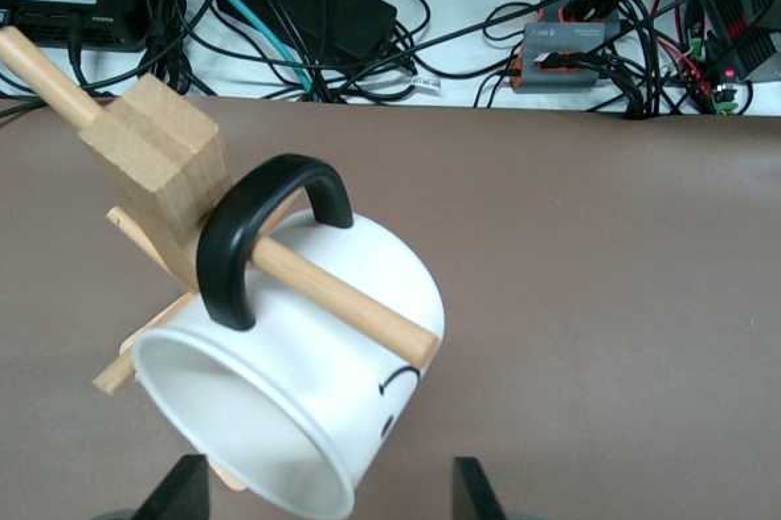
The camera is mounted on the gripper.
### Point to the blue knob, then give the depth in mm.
Not in this picture.

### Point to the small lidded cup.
Can't see any small lidded cup.

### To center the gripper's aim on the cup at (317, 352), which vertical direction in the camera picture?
Up.

